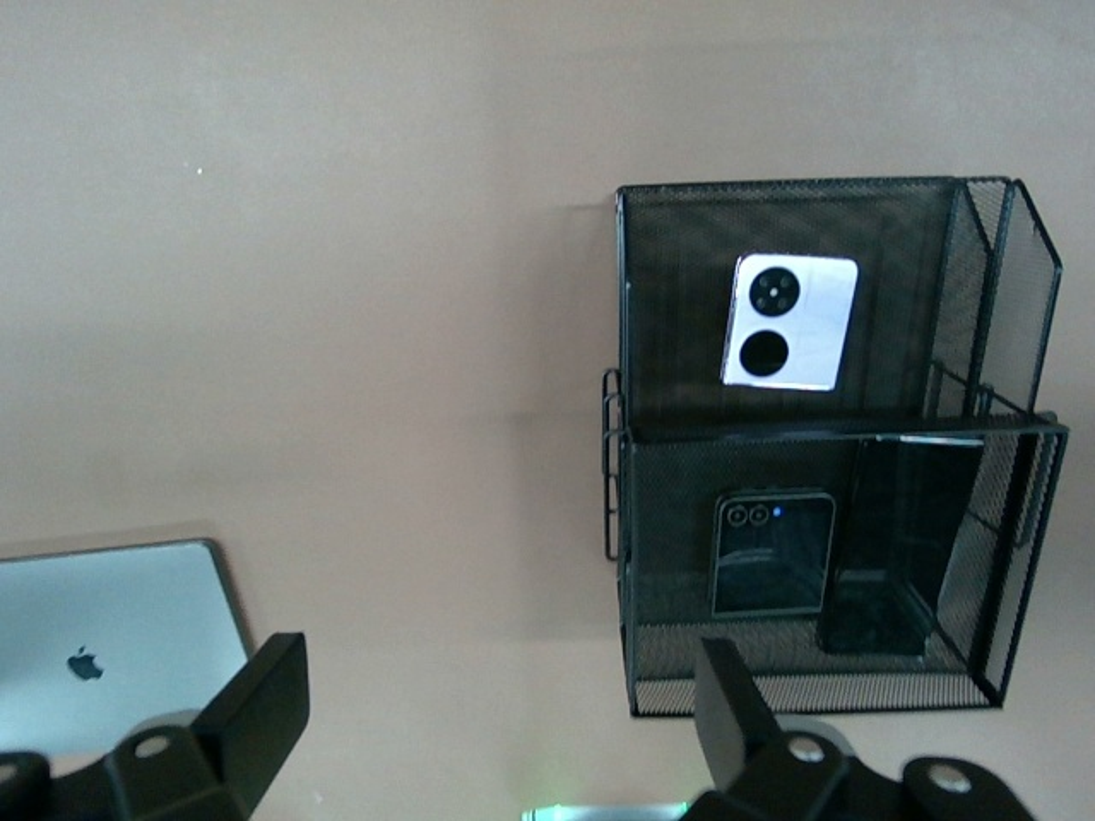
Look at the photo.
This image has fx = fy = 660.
The width across the lilac-white phone near (789,322) works out to 0.08 meters.
Going straight from the dark slim slab near (875,611) to the lilac-white phone near (789,322) covers 0.19 meters.
Checking the small square black phone near (775,555) against the basket, the farther from the camera turns out to be the basket.
